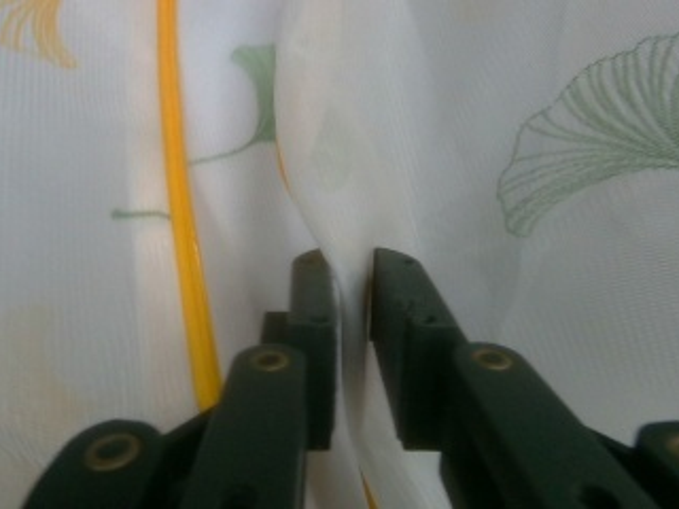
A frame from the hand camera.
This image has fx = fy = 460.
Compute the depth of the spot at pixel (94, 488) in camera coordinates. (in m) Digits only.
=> 0.049
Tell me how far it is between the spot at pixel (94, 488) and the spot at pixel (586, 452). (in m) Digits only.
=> 0.055
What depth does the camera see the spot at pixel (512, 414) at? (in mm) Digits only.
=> 60
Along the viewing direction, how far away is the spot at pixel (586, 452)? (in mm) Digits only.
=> 54
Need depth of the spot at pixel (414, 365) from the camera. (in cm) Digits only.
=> 7.5
